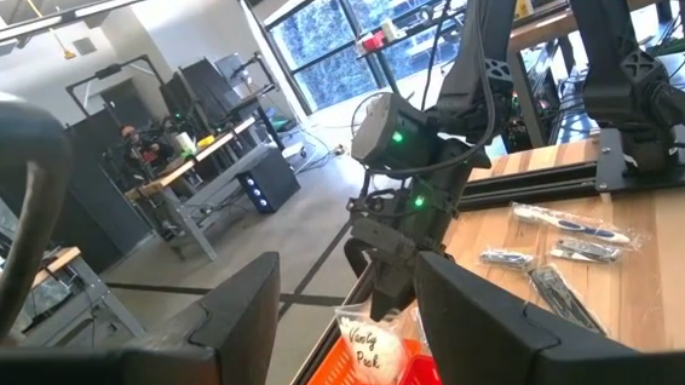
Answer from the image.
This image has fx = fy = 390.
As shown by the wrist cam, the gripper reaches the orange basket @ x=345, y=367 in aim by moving down.
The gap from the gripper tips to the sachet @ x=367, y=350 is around 0.37 meters.
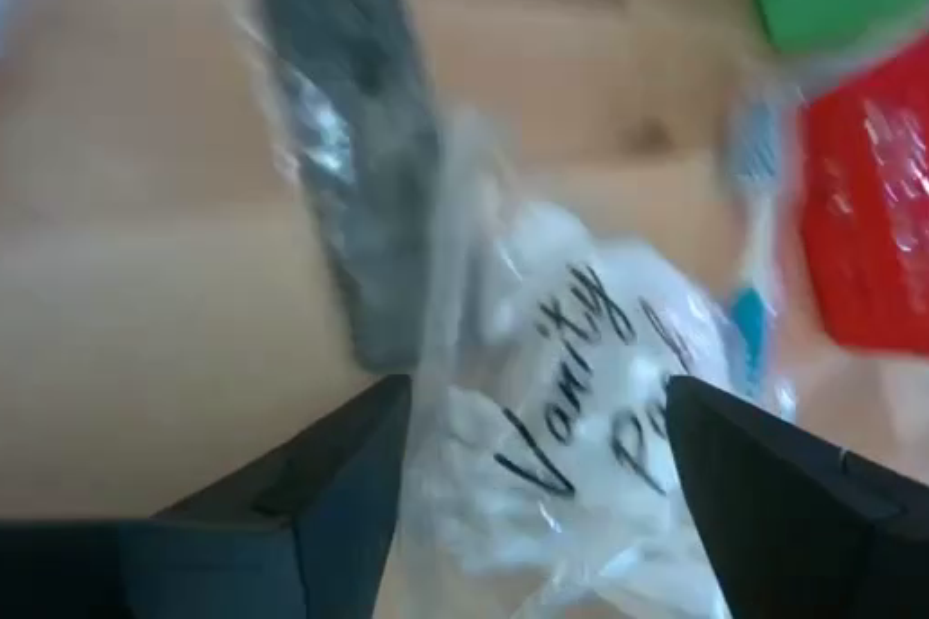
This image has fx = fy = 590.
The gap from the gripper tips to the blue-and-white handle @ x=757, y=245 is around 0.13 meters.
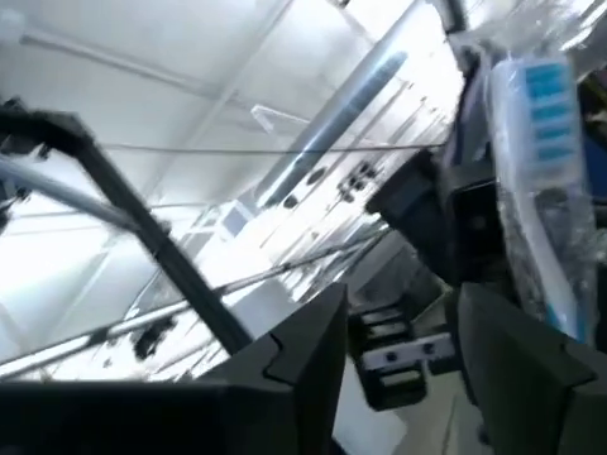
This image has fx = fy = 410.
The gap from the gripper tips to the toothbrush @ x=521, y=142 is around 0.05 meters.
